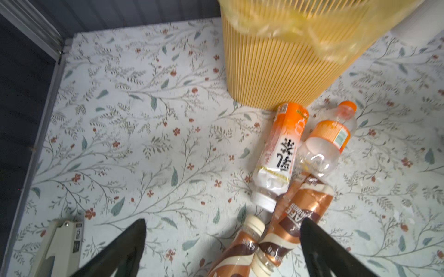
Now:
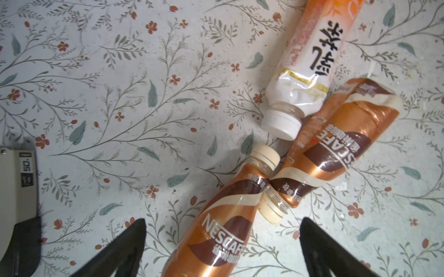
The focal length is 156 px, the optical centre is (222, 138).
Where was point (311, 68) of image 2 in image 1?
[277, 166]
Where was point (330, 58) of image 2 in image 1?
[288, 160]
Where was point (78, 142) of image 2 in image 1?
[117, 213]
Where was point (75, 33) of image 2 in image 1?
[125, 135]
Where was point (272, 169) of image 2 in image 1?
[260, 235]
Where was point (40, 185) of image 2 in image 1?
[82, 250]
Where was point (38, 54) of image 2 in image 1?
[98, 149]
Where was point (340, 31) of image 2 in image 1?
[293, 143]
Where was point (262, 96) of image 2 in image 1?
[250, 177]
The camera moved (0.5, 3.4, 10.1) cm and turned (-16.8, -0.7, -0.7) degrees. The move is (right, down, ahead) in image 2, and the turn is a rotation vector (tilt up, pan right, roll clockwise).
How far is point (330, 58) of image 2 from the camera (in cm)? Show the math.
Same point in image 1: (288, 160)
Lens distortion: small, but non-square pixels can throw off triangulation
Depth by eye ≈ 15.5 cm
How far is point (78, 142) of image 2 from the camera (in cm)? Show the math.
Same point in image 1: (117, 213)
Lens distortion: small
Corrected for the turn = (117, 213) rotated by (16.8, 0.7, 0.7) degrees = (128, 161)
Disparity in x = 128 - 78 = 50 px
Pixels from centre = 128 - 222 = -94 px
Depth = (focal length · move right - pixels from centre · move ahead) / disparity = (156 · 0.5 - (-94) · 10.1) / 50 = (78 - (-949.4)) / 50 = 1027.4 / 50 = 20.5 cm
